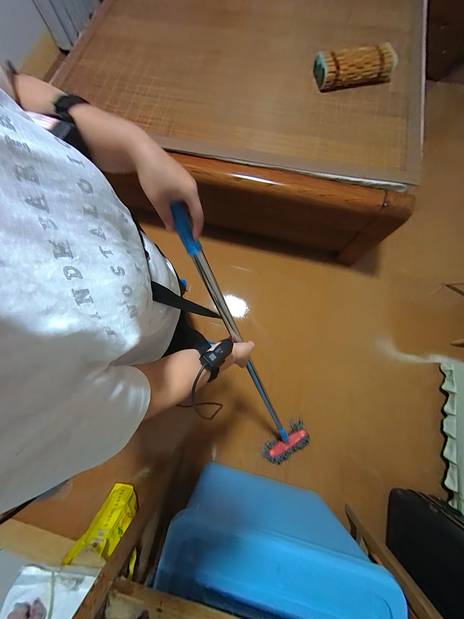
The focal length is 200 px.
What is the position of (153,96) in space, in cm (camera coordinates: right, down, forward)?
(-43.4, -117.6, 110.1)

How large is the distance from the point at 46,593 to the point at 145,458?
24.11 inches

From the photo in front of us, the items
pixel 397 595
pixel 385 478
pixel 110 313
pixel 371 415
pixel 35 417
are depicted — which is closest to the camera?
pixel 35 417

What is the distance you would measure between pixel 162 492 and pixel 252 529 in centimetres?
61.5

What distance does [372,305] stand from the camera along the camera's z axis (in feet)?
5.14

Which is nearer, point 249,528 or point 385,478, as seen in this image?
point 249,528

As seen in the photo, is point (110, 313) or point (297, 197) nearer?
point (110, 313)

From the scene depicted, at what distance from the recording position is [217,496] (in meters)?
0.78

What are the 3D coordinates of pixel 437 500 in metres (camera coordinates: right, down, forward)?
(0.949, 0.883, 0.921)

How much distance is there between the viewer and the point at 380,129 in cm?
92.2

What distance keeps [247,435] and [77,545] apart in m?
0.75

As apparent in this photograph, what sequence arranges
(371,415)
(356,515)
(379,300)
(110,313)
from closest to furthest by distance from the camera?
(110,313) < (356,515) < (371,415) < (379,300)

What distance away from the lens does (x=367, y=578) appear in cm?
57.0

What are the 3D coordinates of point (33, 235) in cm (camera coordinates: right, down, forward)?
(-16.1, -6.0, 16.1)

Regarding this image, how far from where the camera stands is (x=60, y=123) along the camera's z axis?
8.96 inches

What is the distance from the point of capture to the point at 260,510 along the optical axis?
0.74 metres

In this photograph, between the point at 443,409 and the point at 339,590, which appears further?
the point at 443,409

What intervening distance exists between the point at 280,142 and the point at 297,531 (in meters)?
1.53

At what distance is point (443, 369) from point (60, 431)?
1618 millimetres

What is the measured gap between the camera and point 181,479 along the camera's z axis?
102.5 cm

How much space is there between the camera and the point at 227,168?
0.91 meters

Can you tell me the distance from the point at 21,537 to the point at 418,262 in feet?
8.48

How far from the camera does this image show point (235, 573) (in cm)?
57.3
